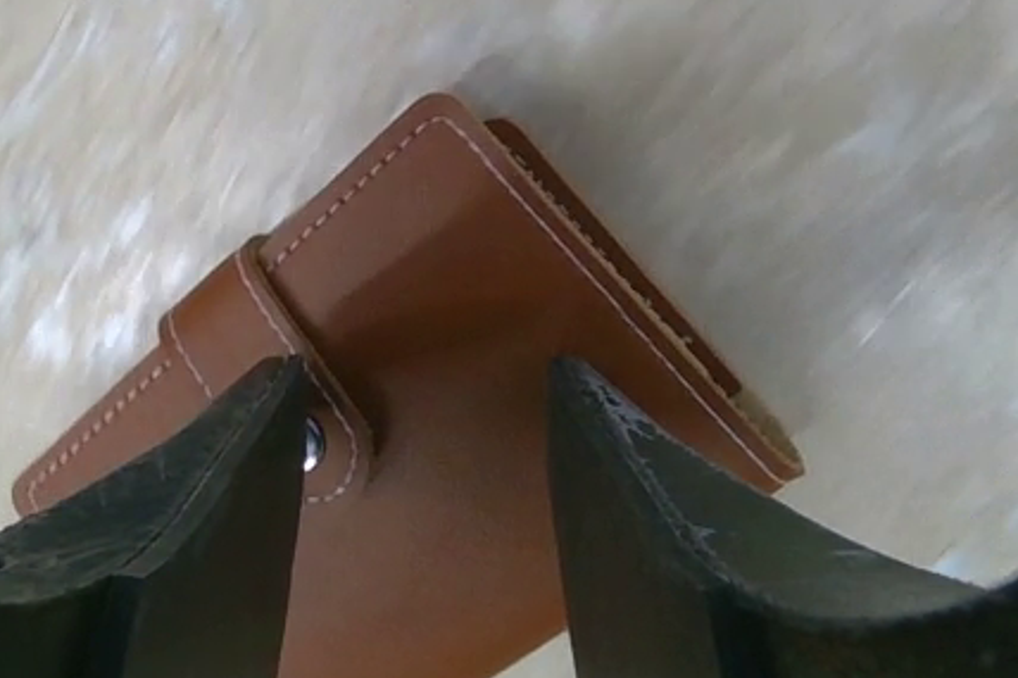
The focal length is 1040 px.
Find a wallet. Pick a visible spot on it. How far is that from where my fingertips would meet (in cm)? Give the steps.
Where the fingertips would meet: at (424, 393), depth ≈ 14.8 cm
Wallet: at (443, 277), depth ≈ 14.7 cm
Ahead = object depth - fingertip depth = 14.7 - 14.8 = -0.1 cm
Right of the fingertips ≈ 0.3 cm
Down from the fingertips ≈ -1.7 cm
Distance = sqrt(ahead^2 + right^2 + down^2) = sqrt((-0.1)^2 + 0.3^2 + (-1.7)^2) = 1.7 cm
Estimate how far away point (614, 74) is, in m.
0.153
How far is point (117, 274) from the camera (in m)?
0.180
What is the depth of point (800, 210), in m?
0.152
